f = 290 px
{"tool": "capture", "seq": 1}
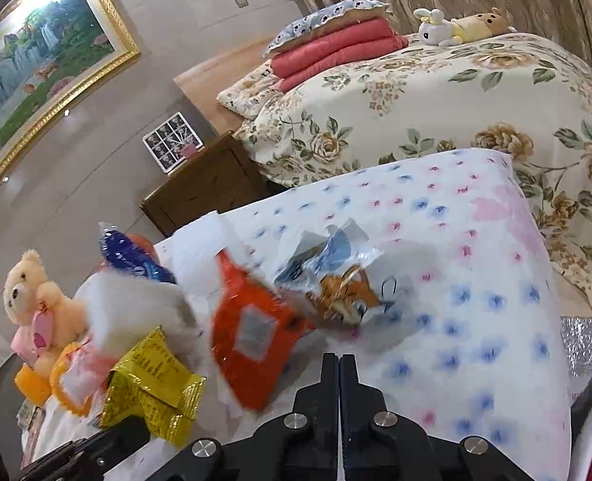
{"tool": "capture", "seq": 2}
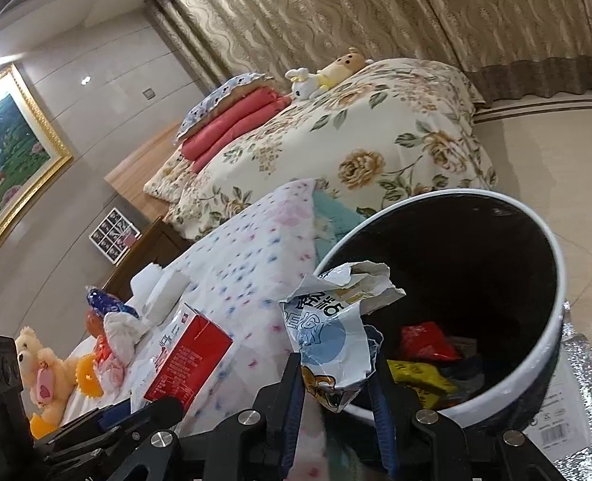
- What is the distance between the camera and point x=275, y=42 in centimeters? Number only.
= 172.4
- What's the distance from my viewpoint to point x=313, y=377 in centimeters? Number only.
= 9.8
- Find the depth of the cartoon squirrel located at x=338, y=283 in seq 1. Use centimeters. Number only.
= 13.6
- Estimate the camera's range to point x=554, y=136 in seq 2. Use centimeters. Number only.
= 85.8
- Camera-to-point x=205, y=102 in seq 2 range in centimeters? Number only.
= 136.7
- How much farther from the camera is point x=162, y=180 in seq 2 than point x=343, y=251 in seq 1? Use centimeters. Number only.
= 150.7
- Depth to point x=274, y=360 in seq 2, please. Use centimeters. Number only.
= 18.8
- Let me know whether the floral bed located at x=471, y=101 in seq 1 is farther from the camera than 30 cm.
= yes
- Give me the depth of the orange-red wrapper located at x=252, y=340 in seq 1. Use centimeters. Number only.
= 13.8
